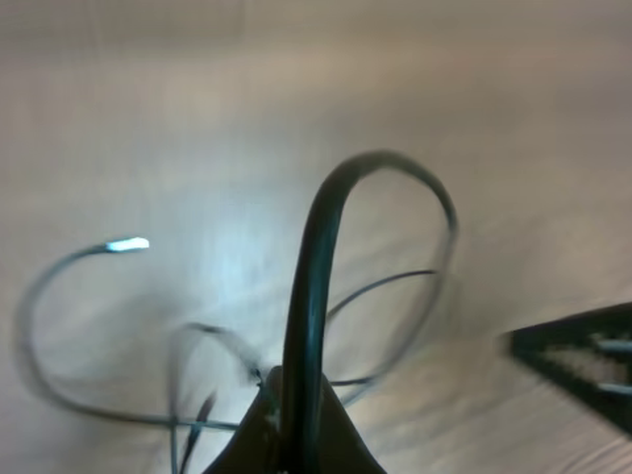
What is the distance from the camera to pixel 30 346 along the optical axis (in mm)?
352

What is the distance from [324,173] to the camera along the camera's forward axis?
1.532 feet

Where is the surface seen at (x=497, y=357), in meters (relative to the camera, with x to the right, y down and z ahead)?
(0.203, 0.135, 0.483)

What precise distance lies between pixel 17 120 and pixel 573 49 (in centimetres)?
71.3

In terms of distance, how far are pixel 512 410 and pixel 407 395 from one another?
131 millimetres

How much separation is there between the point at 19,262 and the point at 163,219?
127 millimetres

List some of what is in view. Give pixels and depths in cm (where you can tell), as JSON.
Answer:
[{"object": "silvery plug", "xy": [128, 246], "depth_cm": 39.2}, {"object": "black cable", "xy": [306, 278]}]

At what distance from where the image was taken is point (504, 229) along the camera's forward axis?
523 mm

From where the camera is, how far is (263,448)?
6.0 cm

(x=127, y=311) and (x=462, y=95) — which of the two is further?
(x=462, y=95)

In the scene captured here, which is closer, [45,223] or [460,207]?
[45,223]

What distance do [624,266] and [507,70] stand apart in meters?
0.303

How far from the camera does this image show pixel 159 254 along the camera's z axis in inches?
15.70

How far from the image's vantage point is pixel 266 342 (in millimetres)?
411

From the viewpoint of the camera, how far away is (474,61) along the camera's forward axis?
0.565m

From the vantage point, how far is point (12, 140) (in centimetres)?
38.1

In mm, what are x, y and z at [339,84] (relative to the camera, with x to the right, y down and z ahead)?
(26, -176, 495)

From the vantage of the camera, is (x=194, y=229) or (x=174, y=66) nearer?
(x=194, y=229)
